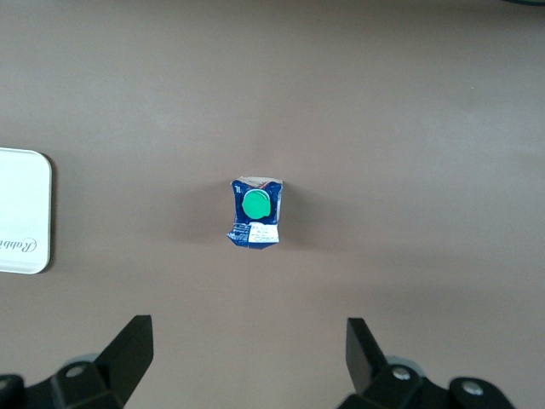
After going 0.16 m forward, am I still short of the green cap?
yep
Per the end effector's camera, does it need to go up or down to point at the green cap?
In the picture, up.
